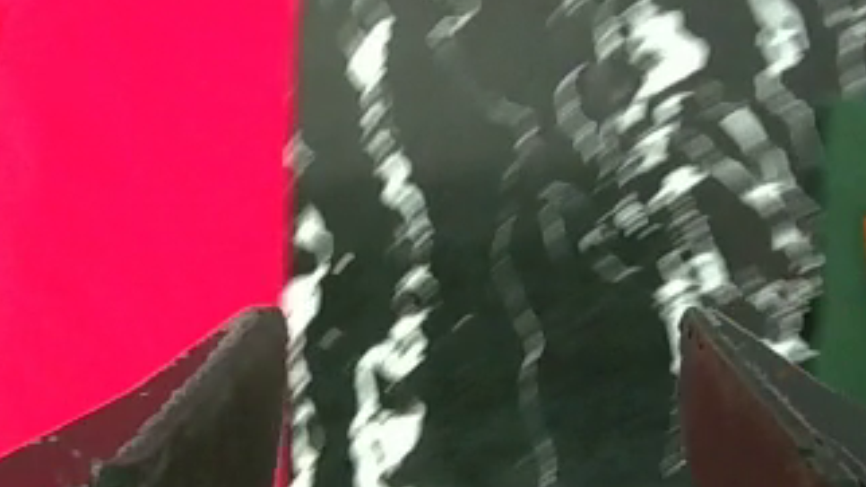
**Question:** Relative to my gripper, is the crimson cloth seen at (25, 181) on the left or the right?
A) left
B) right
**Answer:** A

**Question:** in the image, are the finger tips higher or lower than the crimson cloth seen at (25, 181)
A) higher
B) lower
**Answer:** B

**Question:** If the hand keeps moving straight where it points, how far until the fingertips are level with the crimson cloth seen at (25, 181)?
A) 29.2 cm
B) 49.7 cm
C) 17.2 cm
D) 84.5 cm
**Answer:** C

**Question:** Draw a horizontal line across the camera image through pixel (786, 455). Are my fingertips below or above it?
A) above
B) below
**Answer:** A

